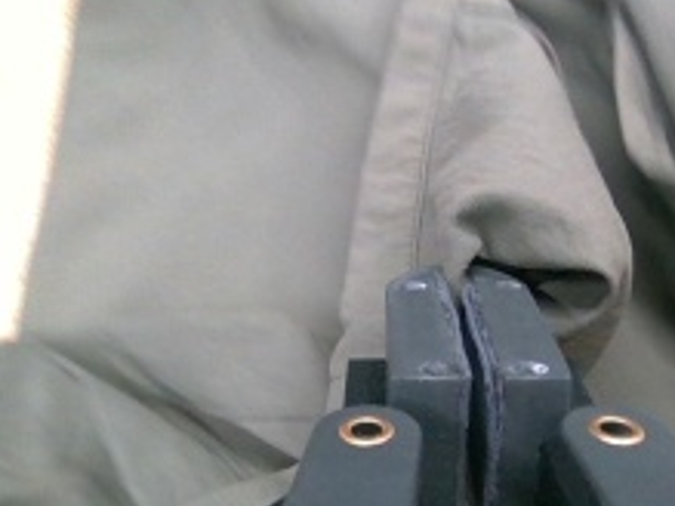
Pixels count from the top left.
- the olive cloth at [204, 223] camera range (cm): 19.4
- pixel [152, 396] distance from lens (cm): 17.2
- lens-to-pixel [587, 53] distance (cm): 19.3
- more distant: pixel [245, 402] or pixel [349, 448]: pixel [245, 402]
